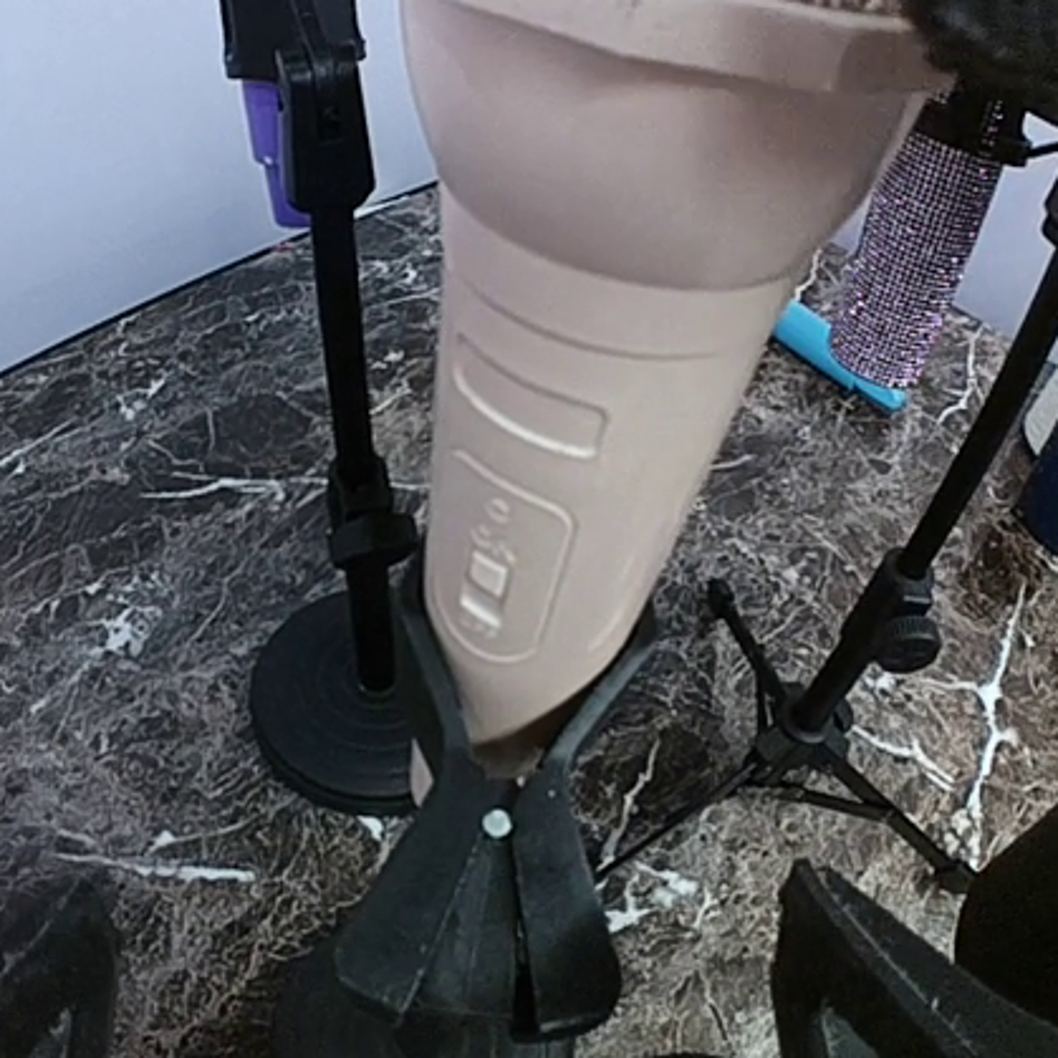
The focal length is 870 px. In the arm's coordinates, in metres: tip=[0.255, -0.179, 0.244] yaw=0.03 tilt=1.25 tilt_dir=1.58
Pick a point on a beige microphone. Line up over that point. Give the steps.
Beige microphone: at (667, 69)
Where the gripper would land: (440, 962)
Error right in the image ≈ 0.009 m
Error up in the image ≈ 0.019 m
Image right, in the arm's axes = (cos(yaw), sin(yaw)) = (cos(0.03), sin(0.03)) = (1.000, 0.030)
Image up, in the arm's axes = (-sin(yaw), cos(yaw)) = (-0.030, 1.000)
Move = error right × image right + error up × image up = 0.009 × (1.000, 0.030) + 0.019 × (-0.030, 1.000) = (0.008, 0.019) m
New position = tip + move = (0.255, -0.179) + (0.008, 0.019) = (0.263, -0.160) m
Length of the move = √(0.008² + 0.019²) = 0.021 m
Lined up to begin with (within 0.02 m)? 0.021 ≥ 0.02, so no
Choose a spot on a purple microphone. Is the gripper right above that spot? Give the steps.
Purple microphone: at (938, 188)
Where the gripper would land: (440, 962)
Error right in the image ≈ 0.152 m
Error up in the image ≈ 0.190 m
Image right, in the arm's axes = (cos(yaw), sin(yaw)) = (cos(0.03), sin(0.03)) = (1.000, 0.030)
Image up, in the arm's axes = (-sin(yaw), cos(yaw)) = (-0.030, 1.000)
Move = error right × image right + error up × image up = 0.152 × (1.000, 0.030) + 0.190 × (-0.030, 1.000) = (0.146, 0.195) m
New position = tip + move = (0.255, -0.179) + (0.146, 0.195) = (0.401, 0.016) m
Length of the move = √(0.146² + 0.195²) = 0.244 m
Lined up (within 0.02 m)? 0.244 ≥ 0.02, so no
